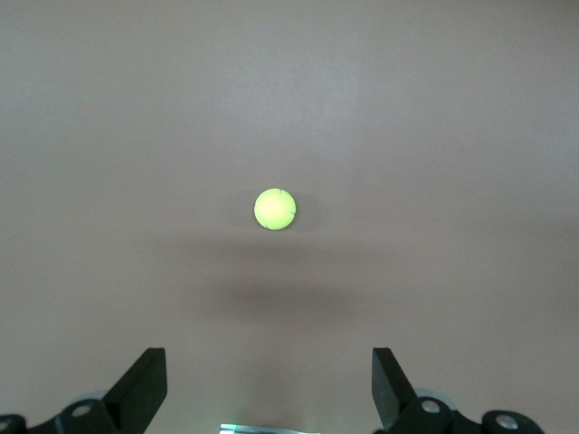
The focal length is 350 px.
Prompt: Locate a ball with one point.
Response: (x=276, y=208)

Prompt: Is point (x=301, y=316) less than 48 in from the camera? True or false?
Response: True

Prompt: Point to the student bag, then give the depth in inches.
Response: No student bag visible

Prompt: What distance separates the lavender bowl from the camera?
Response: Can't see any lavender bowl

